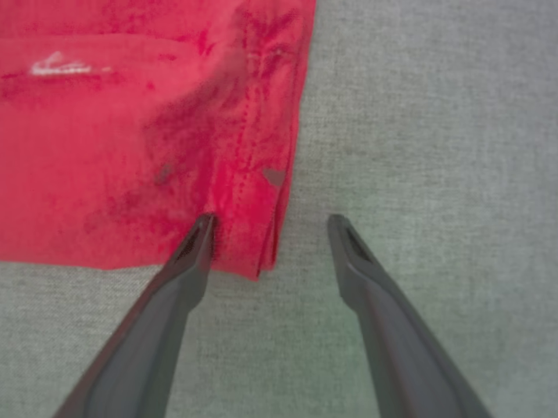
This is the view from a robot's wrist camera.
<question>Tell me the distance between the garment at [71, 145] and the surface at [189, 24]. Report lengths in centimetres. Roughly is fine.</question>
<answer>6 cm</answer>
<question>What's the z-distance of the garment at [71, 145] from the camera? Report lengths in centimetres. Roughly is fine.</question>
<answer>9 cm</answer>
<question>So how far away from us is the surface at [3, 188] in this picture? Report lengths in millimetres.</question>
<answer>91 mm</answer>
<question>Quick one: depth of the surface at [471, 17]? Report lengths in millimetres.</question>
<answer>113 mm</answer>
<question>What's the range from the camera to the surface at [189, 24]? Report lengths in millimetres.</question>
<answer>98 mm</answer>
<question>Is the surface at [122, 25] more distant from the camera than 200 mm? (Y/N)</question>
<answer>N</answer>
